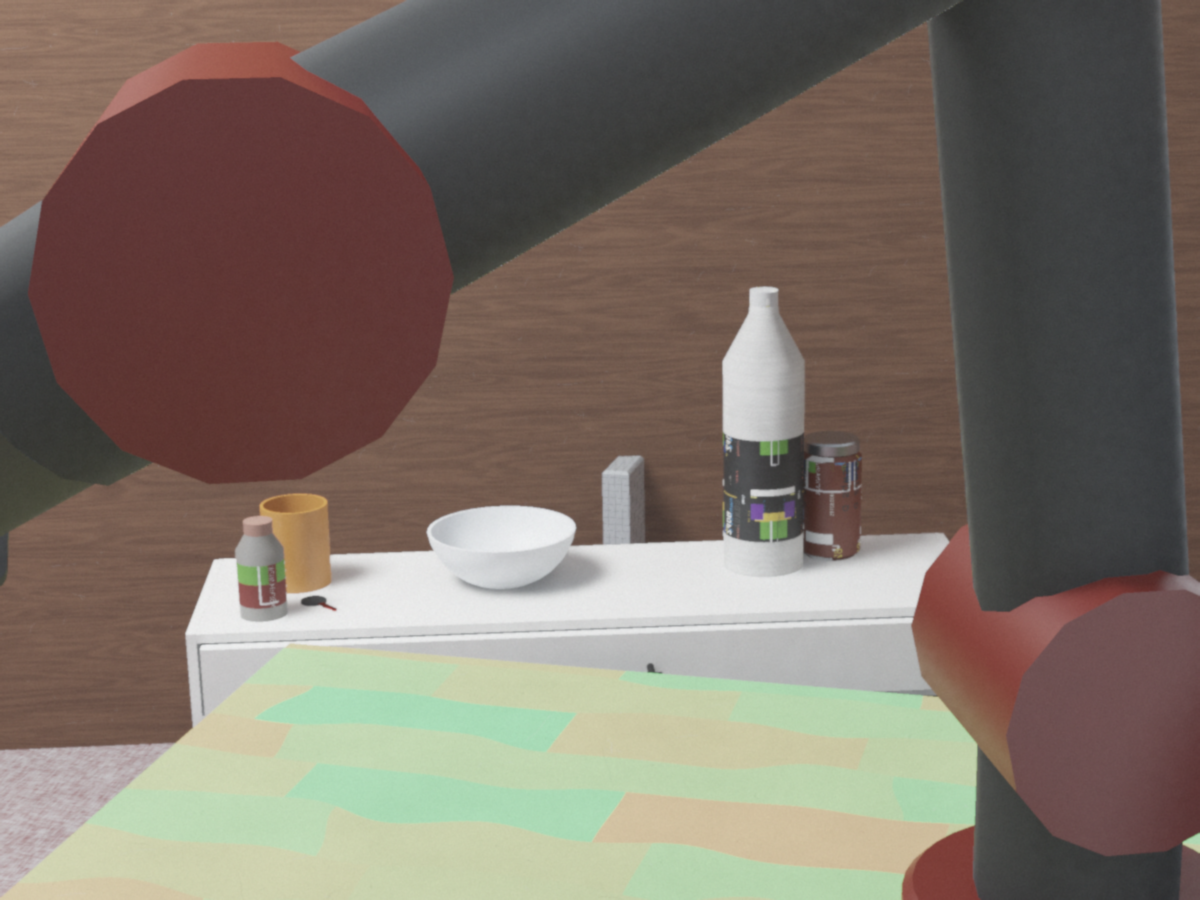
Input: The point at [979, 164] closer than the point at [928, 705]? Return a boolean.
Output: true
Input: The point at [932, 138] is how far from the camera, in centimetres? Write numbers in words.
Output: two hundred eighty centimetres
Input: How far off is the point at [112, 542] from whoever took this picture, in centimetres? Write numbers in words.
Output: two hundred eighty-nine centimetres
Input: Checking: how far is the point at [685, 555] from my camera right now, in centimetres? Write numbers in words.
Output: two hundred thirty-one centimetres
